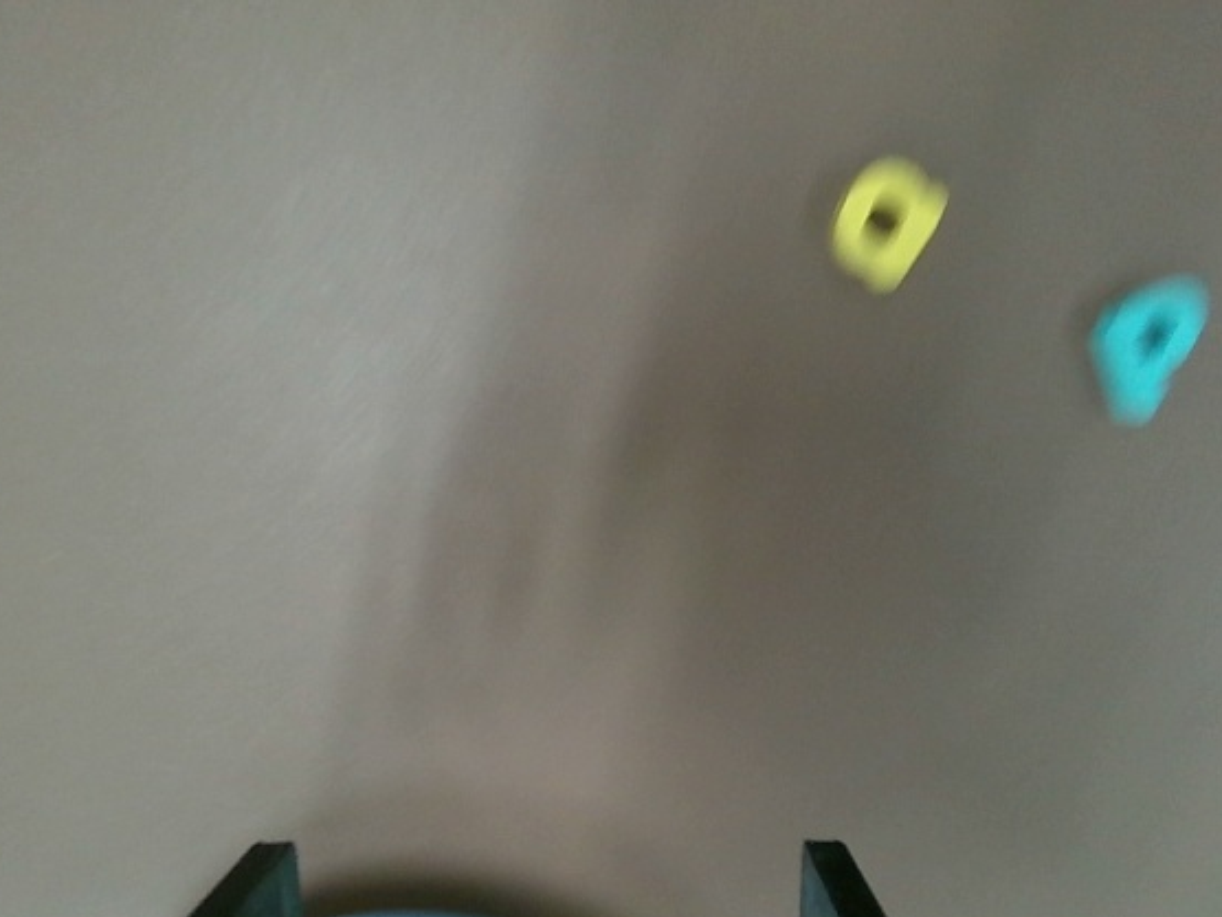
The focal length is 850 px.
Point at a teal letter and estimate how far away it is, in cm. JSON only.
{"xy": [1150, 346], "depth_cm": 24.0}
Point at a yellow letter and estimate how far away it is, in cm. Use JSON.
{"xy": [891, 223], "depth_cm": 22.7}
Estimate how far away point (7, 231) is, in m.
0.215
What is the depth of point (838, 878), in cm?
13.3
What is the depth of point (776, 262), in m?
0.229
